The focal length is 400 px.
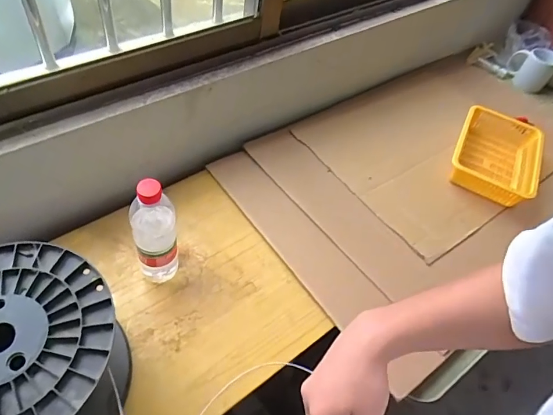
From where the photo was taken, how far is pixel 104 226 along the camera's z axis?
70.5 cm

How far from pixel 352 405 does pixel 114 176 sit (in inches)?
22.08

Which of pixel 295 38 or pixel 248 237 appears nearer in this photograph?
pixel 248 237

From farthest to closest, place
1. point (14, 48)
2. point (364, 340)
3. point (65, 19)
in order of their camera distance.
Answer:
point (65, 19) → point (14, 48) → point (364, 340)

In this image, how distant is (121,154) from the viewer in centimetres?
70.6

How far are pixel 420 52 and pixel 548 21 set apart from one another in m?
0.536

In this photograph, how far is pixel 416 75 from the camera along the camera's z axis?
1.169m

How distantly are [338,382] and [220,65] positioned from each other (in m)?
0.583

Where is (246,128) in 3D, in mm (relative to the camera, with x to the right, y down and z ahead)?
(-71, -179, 897)

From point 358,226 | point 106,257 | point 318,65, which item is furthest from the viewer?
point 318,65

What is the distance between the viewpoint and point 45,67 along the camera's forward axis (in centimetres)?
65.6

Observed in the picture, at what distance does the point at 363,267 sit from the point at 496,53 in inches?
38.99

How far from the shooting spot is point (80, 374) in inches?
16.63

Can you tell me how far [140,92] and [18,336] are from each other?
42.6 cm

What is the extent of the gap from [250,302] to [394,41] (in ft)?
2.434

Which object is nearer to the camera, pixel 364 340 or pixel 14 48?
pixel 364 340

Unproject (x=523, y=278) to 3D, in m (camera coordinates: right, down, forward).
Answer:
(0.192, 0.055, 0.339)

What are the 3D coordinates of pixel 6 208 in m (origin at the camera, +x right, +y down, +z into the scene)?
(-0.437, 0.003, 0.613)

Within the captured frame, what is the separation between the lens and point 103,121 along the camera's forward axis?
0.639 m

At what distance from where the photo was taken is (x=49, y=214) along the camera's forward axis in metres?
0.677

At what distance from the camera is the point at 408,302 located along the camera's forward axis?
1.366 feet

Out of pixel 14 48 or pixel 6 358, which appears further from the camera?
pixel 14 48

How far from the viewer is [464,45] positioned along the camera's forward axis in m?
1.263
